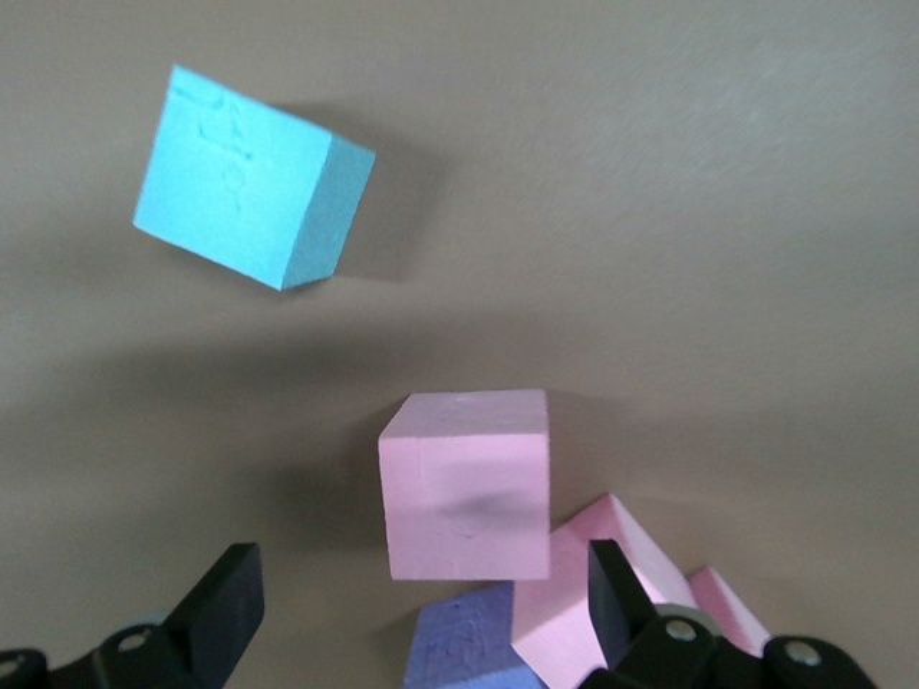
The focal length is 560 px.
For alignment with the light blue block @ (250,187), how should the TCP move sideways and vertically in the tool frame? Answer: Left 63 millimetres, then up 111 millimetres.
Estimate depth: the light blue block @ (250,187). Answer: Approx. 192 millimetres.
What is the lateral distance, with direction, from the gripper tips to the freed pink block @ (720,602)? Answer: Right 128 millimetres.
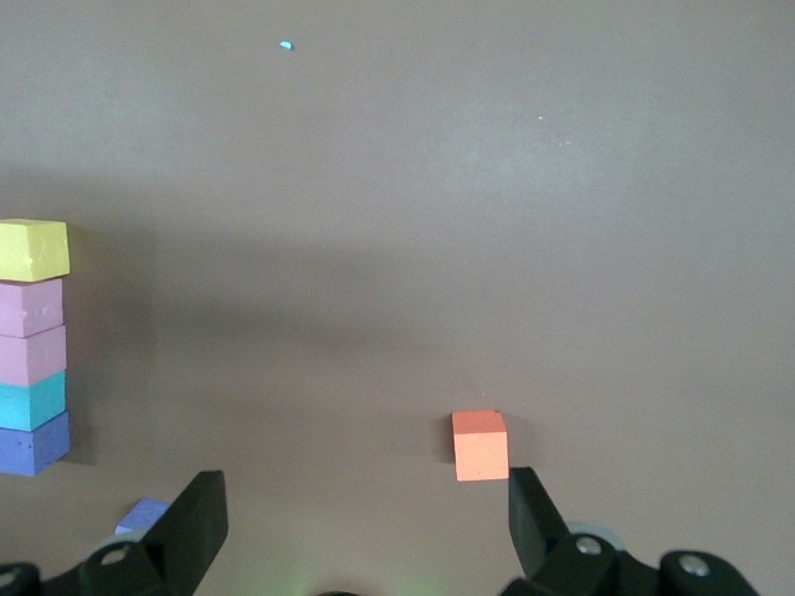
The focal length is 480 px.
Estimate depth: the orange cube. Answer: Approx. 553 millimetres.
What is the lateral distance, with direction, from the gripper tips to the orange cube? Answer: Right 104 millimetres.
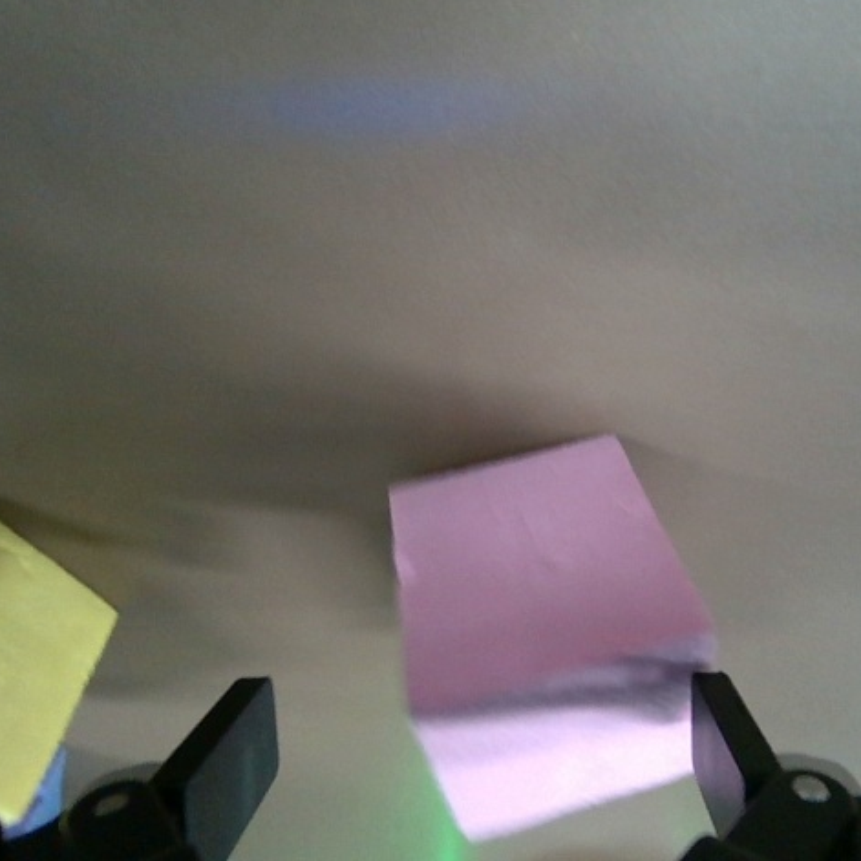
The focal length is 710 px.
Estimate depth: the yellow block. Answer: Approx. 181 millimetres.
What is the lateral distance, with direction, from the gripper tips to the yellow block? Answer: Left 120 millimetres.
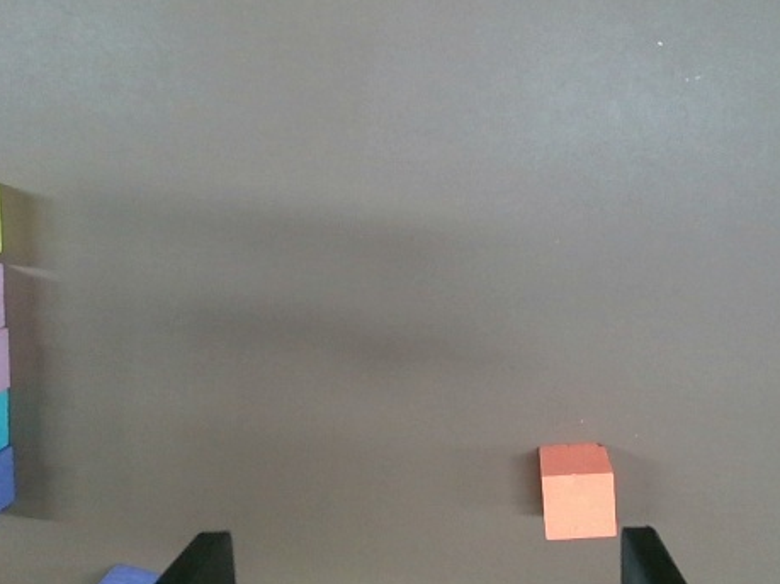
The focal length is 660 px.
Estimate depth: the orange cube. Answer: Approx. 555 millimetres.
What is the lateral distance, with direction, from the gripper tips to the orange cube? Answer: Right 102 millimetres.
